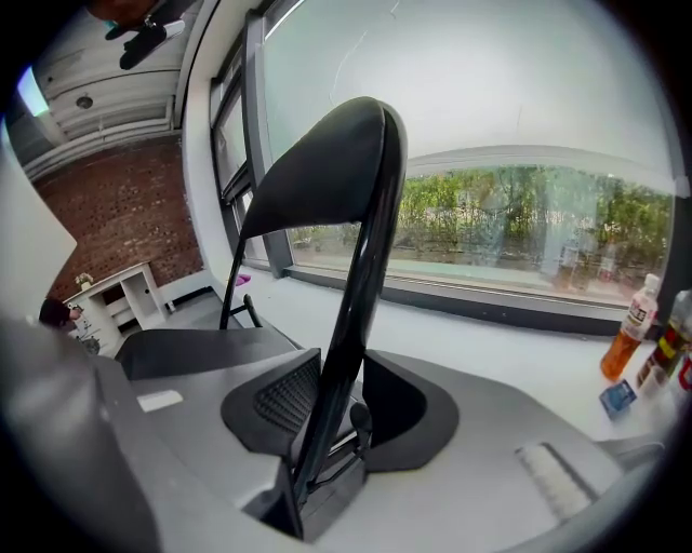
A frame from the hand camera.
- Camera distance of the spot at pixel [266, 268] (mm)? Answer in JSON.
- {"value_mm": 1067}
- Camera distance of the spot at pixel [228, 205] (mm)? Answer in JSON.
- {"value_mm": 1326}
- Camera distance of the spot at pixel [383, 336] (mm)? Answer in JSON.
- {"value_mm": 374}
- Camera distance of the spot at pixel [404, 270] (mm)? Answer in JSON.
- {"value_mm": 541}
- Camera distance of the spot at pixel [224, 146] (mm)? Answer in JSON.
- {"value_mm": 1124}
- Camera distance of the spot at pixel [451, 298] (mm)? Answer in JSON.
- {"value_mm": 375}
